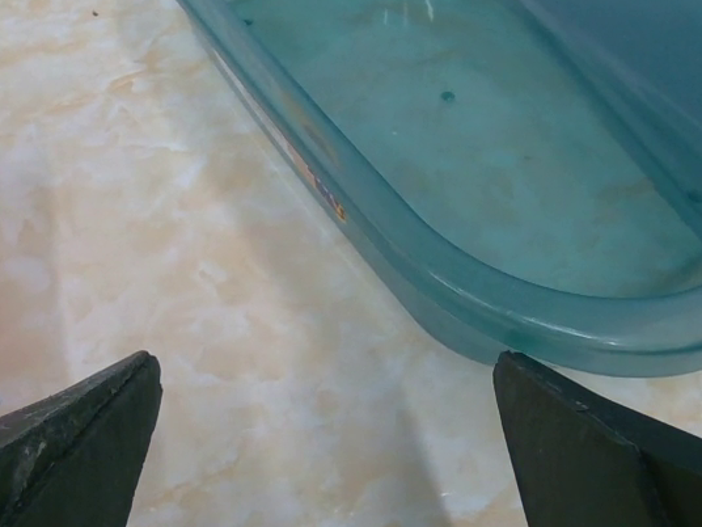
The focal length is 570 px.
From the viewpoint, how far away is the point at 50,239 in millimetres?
254

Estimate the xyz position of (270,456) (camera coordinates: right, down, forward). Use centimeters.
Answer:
(-2.9, 7.0, 20.1)

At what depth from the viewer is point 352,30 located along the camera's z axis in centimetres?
34.8

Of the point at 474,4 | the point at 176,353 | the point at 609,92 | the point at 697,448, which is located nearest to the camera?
the point at 697,448

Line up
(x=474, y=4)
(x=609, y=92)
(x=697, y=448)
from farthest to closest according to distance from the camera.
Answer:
(x=474, y=4) > (x=609, y=92) > (x=697, y=448)

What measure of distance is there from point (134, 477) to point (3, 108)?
0.26 meters

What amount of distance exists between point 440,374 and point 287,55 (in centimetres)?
21.1

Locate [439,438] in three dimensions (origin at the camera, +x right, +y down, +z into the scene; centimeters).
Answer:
(3.3, 6.5, 20.7)

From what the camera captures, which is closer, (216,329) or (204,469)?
(204,469)

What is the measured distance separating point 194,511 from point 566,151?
9.57 inches

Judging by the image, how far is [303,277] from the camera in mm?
246

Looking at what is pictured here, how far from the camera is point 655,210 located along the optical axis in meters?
0.28

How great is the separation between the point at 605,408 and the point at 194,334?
16.7 centimetres

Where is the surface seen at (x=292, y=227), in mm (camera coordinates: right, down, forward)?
(-27, -16, 261)

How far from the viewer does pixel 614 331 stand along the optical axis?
0.469 feet

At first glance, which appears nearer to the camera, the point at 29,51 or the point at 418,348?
the point at 418,348

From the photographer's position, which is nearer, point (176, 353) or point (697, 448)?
point (697, 448)

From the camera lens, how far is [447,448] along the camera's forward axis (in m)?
0.20

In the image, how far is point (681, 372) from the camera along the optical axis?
0.15 meters

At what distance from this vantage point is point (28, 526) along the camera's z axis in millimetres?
83

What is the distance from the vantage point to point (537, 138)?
0.30 meters

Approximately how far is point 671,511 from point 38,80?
1.156 feet

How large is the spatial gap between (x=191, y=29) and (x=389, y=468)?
283 mm
